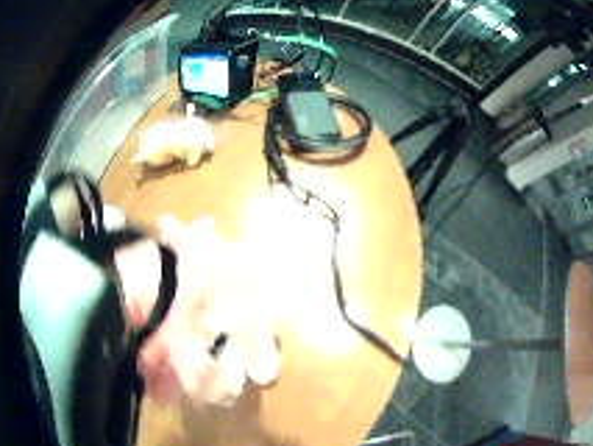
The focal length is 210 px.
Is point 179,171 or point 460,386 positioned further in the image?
point 460,386

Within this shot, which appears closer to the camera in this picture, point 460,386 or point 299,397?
point 299,397

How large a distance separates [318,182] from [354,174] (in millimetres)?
56

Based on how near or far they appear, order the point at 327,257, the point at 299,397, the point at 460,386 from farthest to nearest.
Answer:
the point at 460,386, the point at 327,257, the point at 299,397

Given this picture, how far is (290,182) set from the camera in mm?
280

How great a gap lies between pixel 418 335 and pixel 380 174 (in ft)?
3.711

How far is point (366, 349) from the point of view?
0.192 metres

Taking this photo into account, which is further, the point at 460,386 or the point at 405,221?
the point at 460,386

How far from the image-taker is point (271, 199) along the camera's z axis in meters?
0.272

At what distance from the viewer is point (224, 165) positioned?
293mm

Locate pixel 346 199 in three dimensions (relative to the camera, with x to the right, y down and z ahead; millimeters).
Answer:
(65, -33, 278)

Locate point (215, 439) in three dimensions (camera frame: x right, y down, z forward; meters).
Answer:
(-0.106, 0.210, 0.144)

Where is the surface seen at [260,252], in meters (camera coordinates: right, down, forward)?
(-0.041, 0.031, 0.239)

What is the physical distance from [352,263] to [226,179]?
19.2 centimetres

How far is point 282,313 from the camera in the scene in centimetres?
20.9

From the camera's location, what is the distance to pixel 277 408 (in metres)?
0.163

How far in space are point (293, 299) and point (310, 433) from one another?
0.149m

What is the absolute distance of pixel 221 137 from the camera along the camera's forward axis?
0.320 metres

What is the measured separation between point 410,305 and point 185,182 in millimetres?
334

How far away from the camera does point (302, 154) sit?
309 millimetres

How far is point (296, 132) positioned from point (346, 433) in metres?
0.375

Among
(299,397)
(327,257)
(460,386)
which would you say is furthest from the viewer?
(460,386)

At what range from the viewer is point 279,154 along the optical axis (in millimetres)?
294
